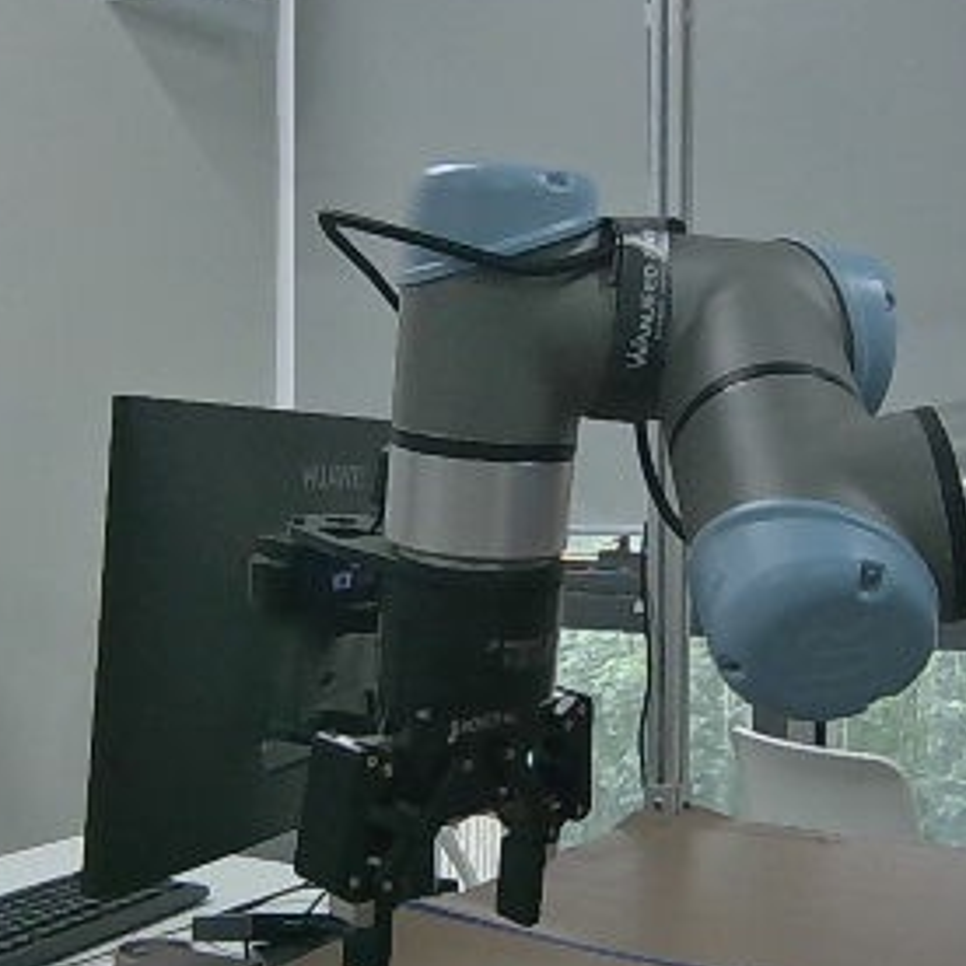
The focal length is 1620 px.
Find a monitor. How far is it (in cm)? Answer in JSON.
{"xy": [197, 666], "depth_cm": 109.9}
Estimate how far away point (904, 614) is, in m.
0.504
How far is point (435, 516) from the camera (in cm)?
60.6
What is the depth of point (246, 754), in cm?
116.7
